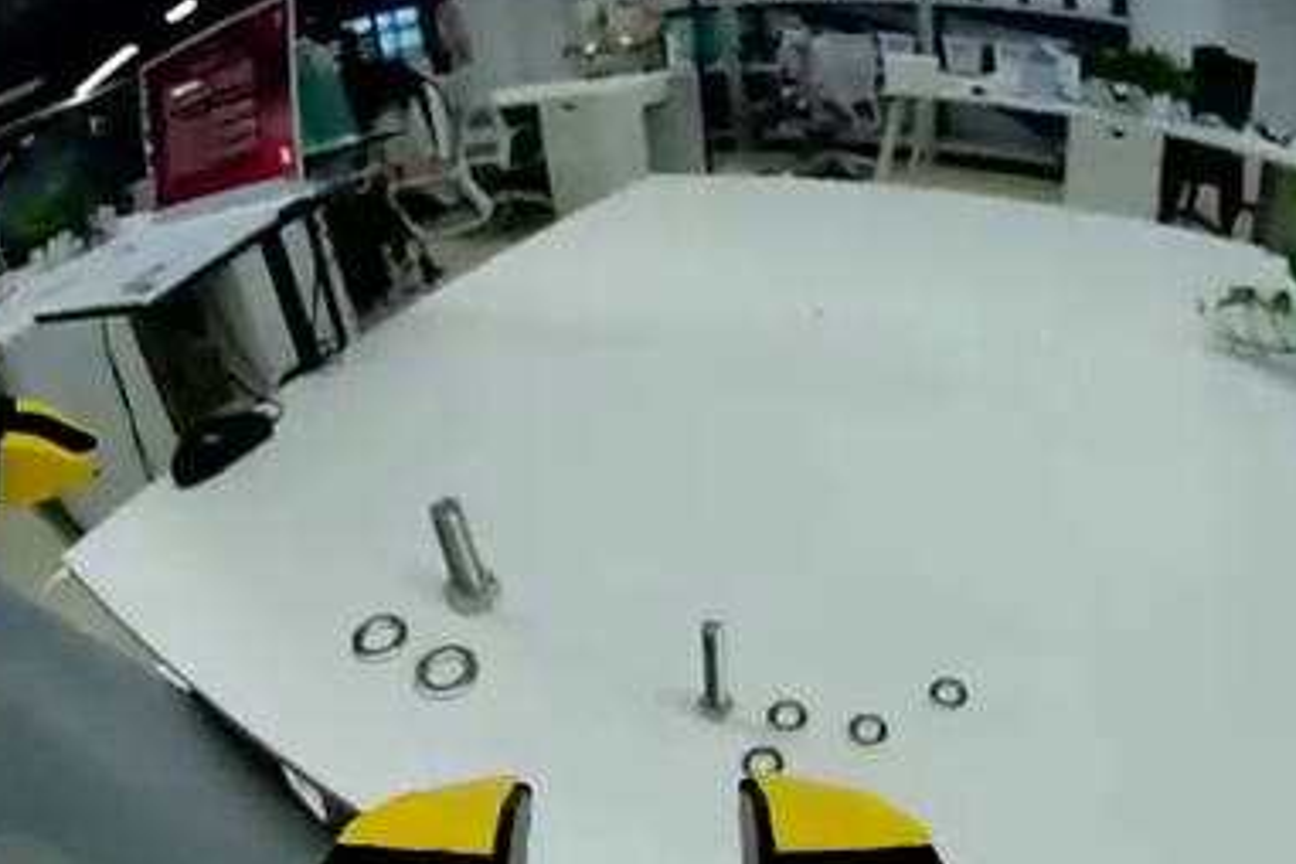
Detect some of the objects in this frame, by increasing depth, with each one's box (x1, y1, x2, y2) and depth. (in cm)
- metal washer: [415, 643, 480, 697]; 37.9 cm
- metal washer: [350, 612, 408, 663]; 40.6 cm
- silver metal bolt: [429, 497, 500, 616]; 41.1 cm
- white storage bin: [990, 41, 1034, 92]; 260.2 cm

